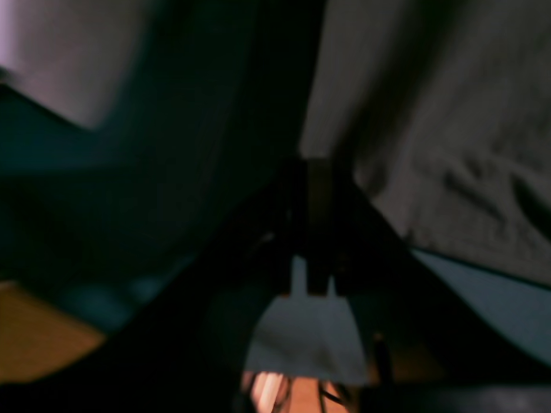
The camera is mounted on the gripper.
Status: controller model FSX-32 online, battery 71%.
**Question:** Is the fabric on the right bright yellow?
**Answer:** No, it's grey.

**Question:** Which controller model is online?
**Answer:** FSX-32

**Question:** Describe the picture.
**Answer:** A dark, blurry close-up shows a dark gripper in front of crumpled grey fabric, with a bluish surface below and patches of orange-brown near the bottom.

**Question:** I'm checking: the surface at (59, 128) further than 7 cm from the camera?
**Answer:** yes

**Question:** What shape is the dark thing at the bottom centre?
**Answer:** It is narrow at the top and spreads wider toward the bottom.

